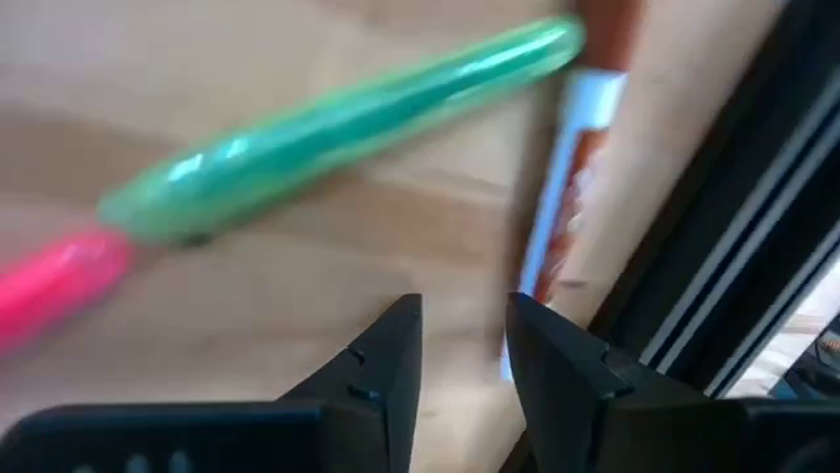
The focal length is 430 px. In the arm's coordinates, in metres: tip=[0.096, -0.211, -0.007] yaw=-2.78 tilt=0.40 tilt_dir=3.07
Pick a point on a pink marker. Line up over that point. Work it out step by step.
Pink marker: at (54, 283)
Going straight down, the gripper lands at: (448, 285)
Offset right in the image ≈ -0.078 m
Offset up in the image ≈ 0.028 m
Image right, in the arm's axes = (cos(yaw), sin(yaw)) = (cos(-2.78), sin(-2.78)) = (-0.935, -0.354)
Image up, in the arm's axes = (-sin(yaw), cos(yaw)) = (0.354, -0.935)
Move = offset right · image right + offset up · image up = -0.078 · (-0.935, -0.354) + 0.028 · (0.354, -0.935) = (0.083, 0.001) m
Goal = tip + move = (0.096, -0.211) + (0.083, 0.001) = (0.179, -0.210) m
Distance to move = √(0.083² + 0.001²) = 0.083 m
Already lined up (within 0.02 m)? 0.083 ≥ 0.02, so no
